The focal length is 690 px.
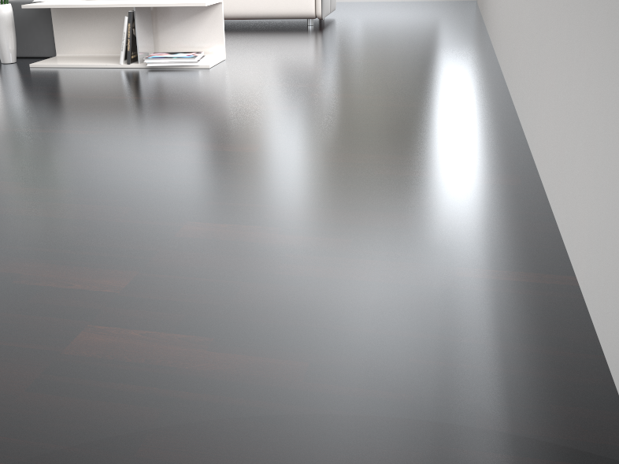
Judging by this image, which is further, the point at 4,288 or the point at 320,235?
the point at 320,235

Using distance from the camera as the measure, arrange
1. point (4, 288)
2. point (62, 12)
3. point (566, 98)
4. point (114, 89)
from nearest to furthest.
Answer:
point (4, 288)
point (566, 98)
point (114, 89)
point (62, 12)

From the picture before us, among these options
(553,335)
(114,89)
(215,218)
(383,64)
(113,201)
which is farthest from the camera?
(383,64)

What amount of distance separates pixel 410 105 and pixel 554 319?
1520 millimetres

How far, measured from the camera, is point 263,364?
0.99m

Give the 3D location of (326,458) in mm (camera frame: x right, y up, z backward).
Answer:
(19, -254, -813)

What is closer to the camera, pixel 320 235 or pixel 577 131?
pixel 577 131

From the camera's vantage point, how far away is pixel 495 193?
5.30ft

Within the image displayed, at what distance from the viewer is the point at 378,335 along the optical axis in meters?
1.05

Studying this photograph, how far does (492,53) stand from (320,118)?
168cm

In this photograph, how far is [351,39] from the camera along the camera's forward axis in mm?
4237

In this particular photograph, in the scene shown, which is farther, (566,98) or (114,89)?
(114,89)

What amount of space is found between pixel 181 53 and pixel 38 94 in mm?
911

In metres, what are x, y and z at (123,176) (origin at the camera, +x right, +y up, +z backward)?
(-0.48, 0.14, -1.78)

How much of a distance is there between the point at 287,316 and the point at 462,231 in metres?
0.48

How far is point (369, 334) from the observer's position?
3.46 ft

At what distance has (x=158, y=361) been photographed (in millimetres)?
993

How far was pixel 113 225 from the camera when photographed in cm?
146

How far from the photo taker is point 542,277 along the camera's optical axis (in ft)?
4.00

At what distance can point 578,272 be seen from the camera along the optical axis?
1.20m

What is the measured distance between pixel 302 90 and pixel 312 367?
1.96 m

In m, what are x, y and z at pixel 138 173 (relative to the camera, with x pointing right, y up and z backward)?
(-0.45, 0.15, -1.79)

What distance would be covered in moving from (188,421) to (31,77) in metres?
2.77
